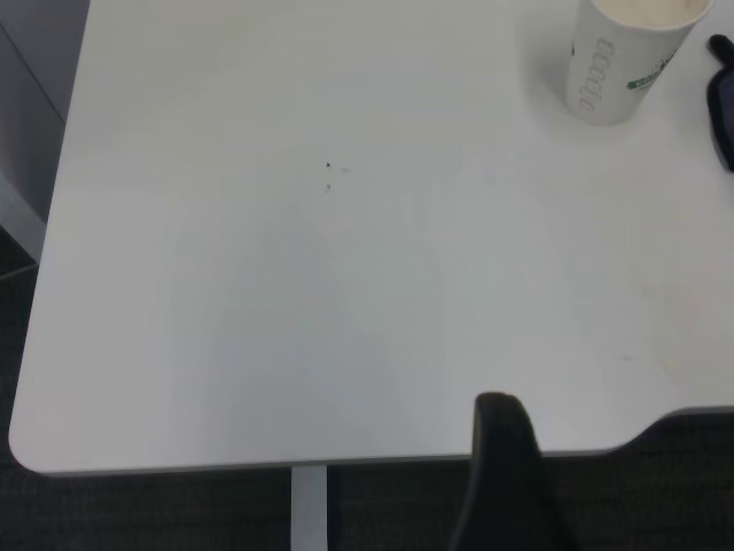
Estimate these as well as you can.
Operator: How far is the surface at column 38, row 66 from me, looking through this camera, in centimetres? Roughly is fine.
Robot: The camera is 66 centimetres from the surface at column 38, row 66.
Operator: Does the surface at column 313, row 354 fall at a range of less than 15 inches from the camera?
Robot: no
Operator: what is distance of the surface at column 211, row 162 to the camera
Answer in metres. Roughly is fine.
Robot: Somewhere near 0.58 metres.
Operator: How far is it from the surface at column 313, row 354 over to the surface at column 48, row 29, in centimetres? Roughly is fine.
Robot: It comes to 44 centimetres.
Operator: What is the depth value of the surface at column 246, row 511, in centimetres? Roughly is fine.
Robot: The depth is 131 centimetres.
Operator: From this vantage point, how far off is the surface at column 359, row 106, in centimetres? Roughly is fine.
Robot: It's roughly 59 centimetres from the lens.
